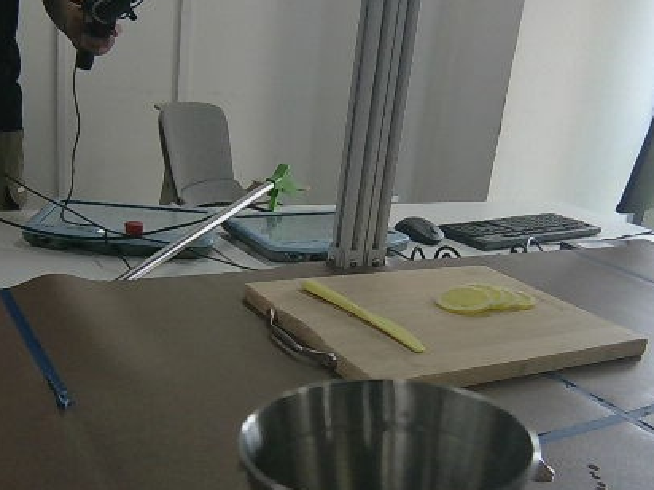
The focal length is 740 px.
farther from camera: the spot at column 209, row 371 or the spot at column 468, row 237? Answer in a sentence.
Comparing how far the spot at column 209, row 371 and the spot at column 468, row 237 are from the camera, the farther is the spot at column 468, row 237.
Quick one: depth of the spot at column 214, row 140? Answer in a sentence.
The z-distance from the camera to the spot at column 214, row 140 is 2.34 m.
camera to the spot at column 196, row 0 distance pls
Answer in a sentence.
The camera depth at the spot at column 196, row 0 is 2.66 m.
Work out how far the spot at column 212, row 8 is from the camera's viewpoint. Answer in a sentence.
Seen from the camera, the spot at column 212, row 8 lies at a depth of 2.70 m.
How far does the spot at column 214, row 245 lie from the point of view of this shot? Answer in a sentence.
In this image, the depth of the spot at column 214, row 245 is roughly 1.26 m.
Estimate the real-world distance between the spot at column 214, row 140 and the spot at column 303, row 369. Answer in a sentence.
The real-world distance between the spot at column 214, row 140 and the spot at column 303, row 369 is approximately 1.83 m.
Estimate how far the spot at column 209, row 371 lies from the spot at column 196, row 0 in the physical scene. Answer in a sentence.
The distance separating the spot at column 196, row 0 and the spot at column 209, row 371 is roughly 2.32 m.
